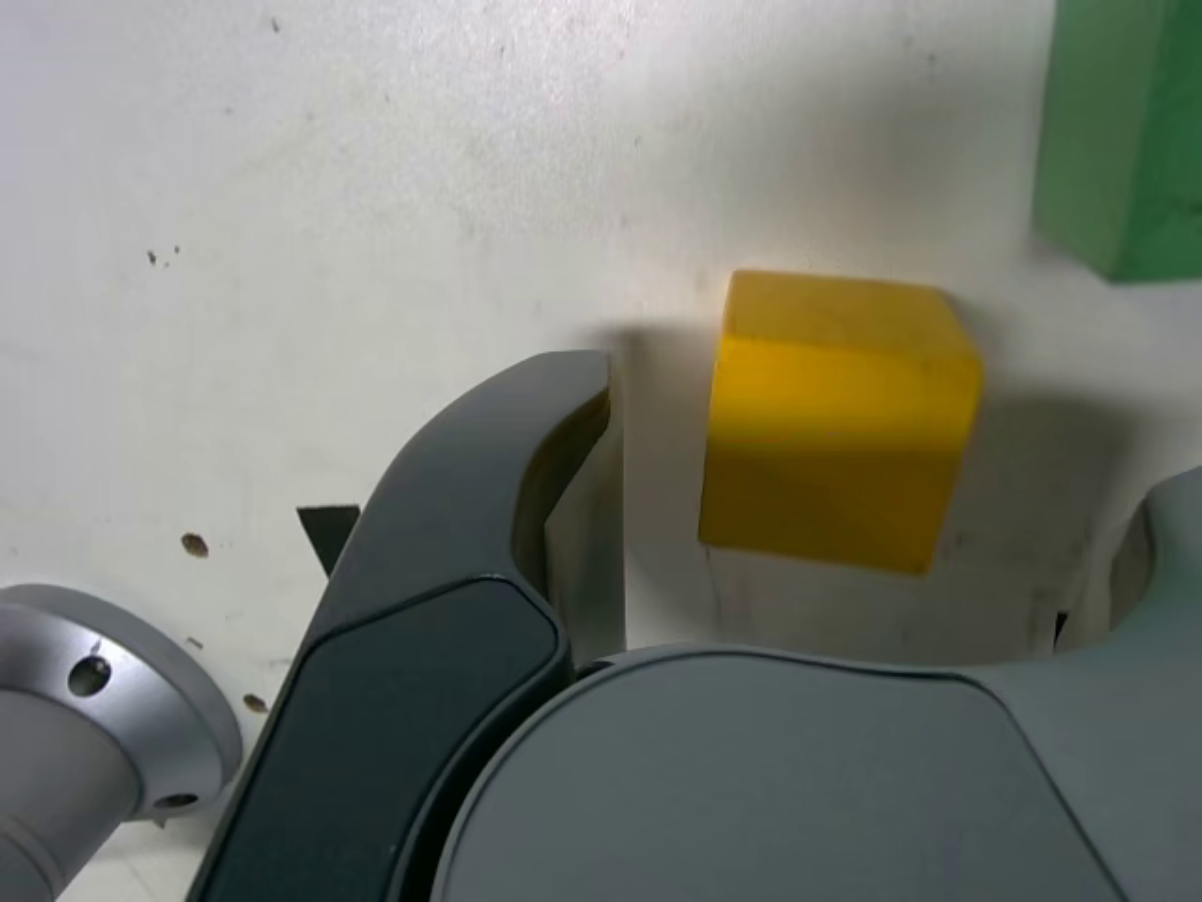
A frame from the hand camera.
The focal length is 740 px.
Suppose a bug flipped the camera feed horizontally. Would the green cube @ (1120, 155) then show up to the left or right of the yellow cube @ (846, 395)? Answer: left
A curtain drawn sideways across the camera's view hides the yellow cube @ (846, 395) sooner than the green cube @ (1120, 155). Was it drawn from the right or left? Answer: left
